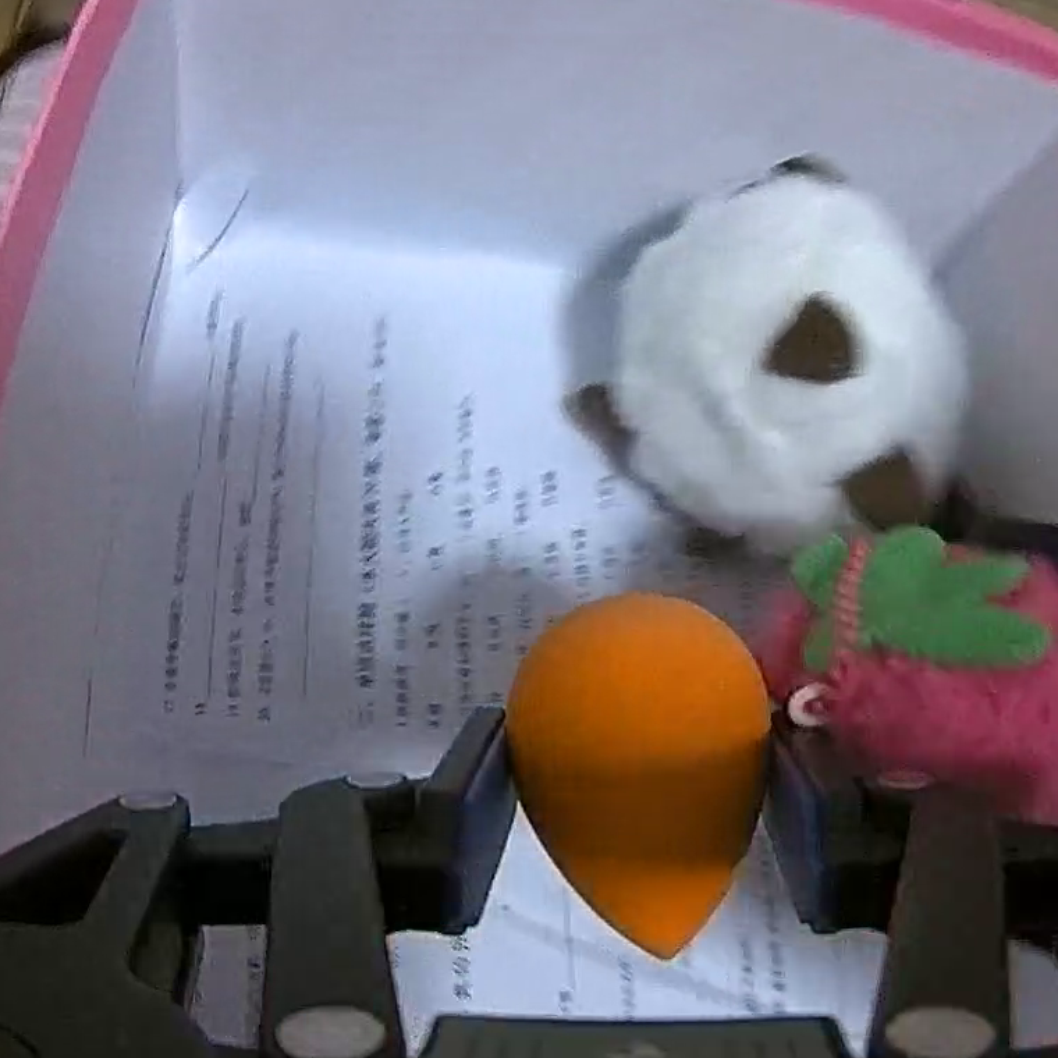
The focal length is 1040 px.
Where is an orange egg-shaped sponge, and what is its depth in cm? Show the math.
Position in the image: (636, 703)
Endpoints: (558, 868), (731, 630)
Size in the image = √((731 − 558)² + (868 − 630)²) = 294 px
Physical size ≈ 3.9 cm
Distance = focal length × physical size ÷ size in the image = 1040 × 3.9 ÷ 294 = 13.8 cm
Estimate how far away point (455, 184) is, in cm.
22.4
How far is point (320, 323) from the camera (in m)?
0.229
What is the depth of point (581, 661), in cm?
13.1
